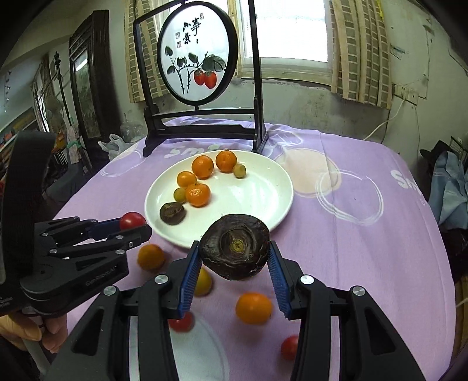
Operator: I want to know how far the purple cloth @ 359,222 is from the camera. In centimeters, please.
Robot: 24.3
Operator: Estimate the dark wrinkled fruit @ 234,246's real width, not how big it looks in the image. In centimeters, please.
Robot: 4.3
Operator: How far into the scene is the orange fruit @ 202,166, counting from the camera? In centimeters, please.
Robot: 34.6
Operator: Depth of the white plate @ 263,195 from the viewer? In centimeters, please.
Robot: 31.6
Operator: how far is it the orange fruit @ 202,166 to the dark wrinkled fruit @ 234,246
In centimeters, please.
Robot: 26.4
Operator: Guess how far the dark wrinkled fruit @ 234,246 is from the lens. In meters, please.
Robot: 0.109
